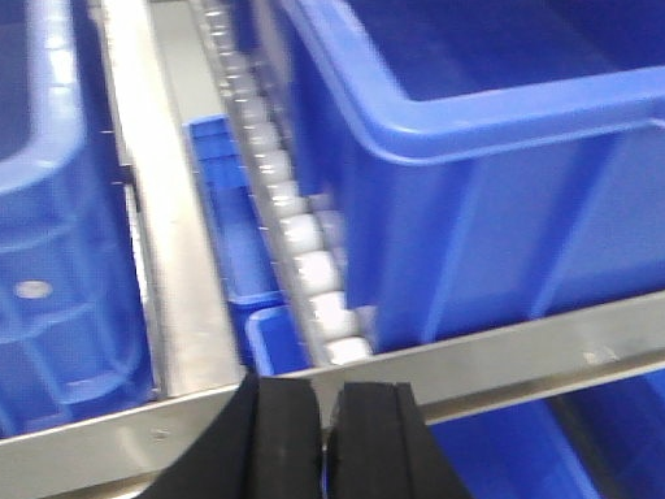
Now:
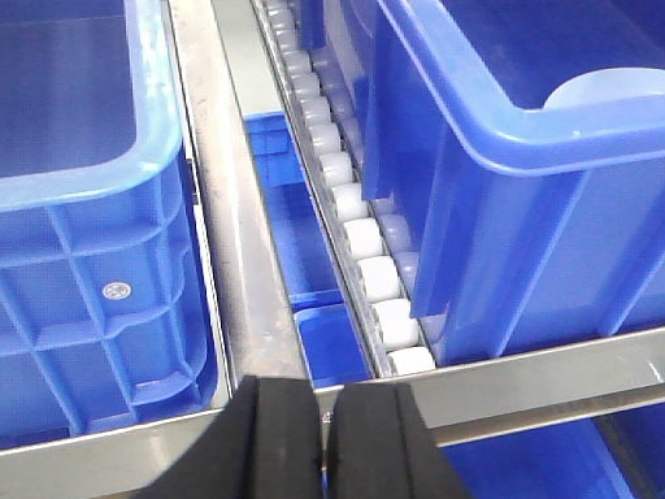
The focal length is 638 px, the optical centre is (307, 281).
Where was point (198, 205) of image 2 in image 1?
[132, 206]
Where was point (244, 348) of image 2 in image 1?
[180, 345]
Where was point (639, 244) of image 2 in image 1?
[548, 229]
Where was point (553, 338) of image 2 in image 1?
[480, 324]
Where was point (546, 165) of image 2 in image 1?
[440, 154]
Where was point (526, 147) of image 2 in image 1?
[419, 137]
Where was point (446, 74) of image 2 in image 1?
[347, 69]
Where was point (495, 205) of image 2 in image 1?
[401, 195]
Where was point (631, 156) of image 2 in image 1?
[522, 143]
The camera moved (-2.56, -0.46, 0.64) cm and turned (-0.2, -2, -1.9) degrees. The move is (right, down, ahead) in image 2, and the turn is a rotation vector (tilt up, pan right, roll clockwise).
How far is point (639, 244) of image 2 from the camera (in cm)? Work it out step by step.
Match in image 1: (548, 229)
Lens distortion: small
With the camera's turn undone = (548, 229) rotated by (0.2, 2, 1.9) degrees = (576, 235)
Disparity in x = 576 - 639 = -63 px
Pixels from centre = 576 - 307 = 269 px
Depth = (focal length · move right - pixels from centre · move ahead) / disparity = (638 · (-2.56) - 269 · 0.64) / (-63) = (-1633.28 - 172.16) / (-63) = -1805.44 / (-63) = 28.7 cm
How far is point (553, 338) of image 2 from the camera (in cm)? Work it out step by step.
Match in image 1: (480, 324)
Lens distortion: small
With the camera's turn undone = (480, 324) rotated by (0.2, 2, 1.9) degrees = (503, 328)
Disparity in x = 503 - 553 = -50 px
Pixels from centre = 503 - 307 = 196 px
Depth = (focal length · move right - pixels from centre · move ahead) / disparity = (638 · (-2.56) - 196 · 0.64) / (-50) = (-1633.28 - 125.44) / (-50) = -1758.72 / (-50) = 35.2 cm
